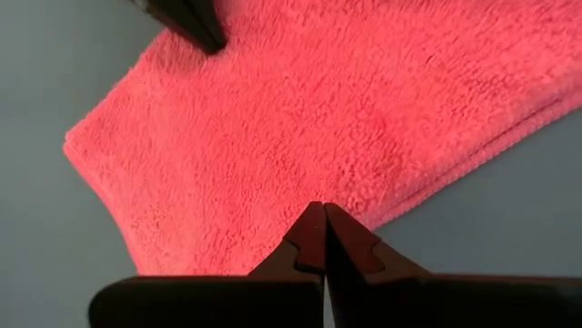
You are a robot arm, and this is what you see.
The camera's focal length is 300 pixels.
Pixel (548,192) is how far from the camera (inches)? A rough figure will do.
4 in

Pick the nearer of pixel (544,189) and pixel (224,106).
Pixel (544,189)

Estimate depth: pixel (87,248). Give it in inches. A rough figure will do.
9 in

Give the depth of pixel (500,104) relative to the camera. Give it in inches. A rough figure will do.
5 in

